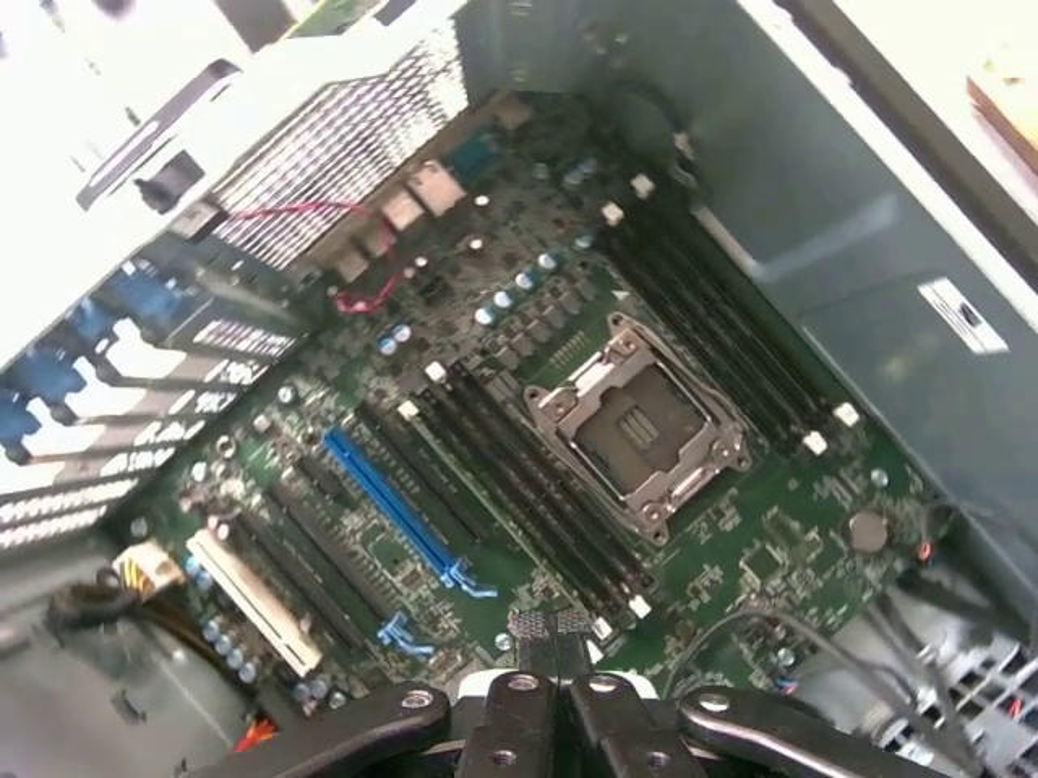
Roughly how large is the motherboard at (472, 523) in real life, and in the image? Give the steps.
Real span: about 31.4 cm
Opposite edges: (276, 688), (753, 288)
Span in the image = sqrt((753 - 276)^2 + (688 - 288)^2) = 623 px
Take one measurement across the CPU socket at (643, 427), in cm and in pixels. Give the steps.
Real span: about 8.3 cm
Opposite edges: (585, 363), (698, 488)
Span in the image = sqrt((698 - 585)^2 + (488 - 363)^2) = 169 px
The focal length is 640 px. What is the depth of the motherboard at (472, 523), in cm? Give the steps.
Distance = focal length * real span / span in the image = 640 * 31.4 / 623 = 32.3 cm
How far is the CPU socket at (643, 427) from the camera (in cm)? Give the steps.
Distance = focal length * real span / span in the image = 640 * 8.3 / 169 = 31.4 cm
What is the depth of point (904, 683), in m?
0.330
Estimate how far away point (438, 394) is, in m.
0.321
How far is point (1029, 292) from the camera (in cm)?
17.4
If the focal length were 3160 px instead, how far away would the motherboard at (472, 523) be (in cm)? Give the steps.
Distance = focal length * real span / span in the image = 3160 * 31.4 / 623 = 159.3 cm
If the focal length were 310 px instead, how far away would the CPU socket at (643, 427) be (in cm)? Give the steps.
Distance = focal length * real span / span in the image = 310 * 8.3 / 169 = 15.2 cm
